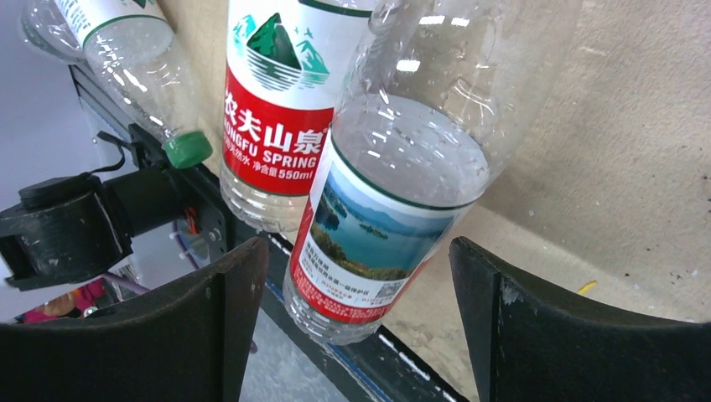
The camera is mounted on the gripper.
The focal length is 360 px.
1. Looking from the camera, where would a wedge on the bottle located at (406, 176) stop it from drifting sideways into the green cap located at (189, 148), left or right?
left
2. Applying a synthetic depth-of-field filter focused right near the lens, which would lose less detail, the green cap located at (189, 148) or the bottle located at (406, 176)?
the bottle
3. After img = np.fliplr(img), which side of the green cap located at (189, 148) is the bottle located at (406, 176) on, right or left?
left
